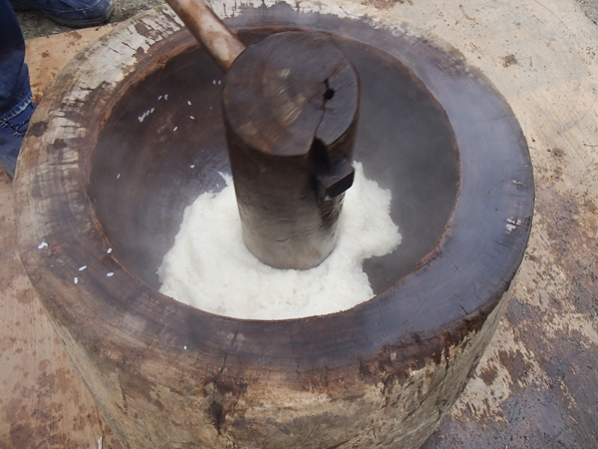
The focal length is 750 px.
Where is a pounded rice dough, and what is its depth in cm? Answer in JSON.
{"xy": [263, 286], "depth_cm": 81.7}
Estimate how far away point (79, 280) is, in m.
0.665
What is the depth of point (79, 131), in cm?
74.3
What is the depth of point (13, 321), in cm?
95.4
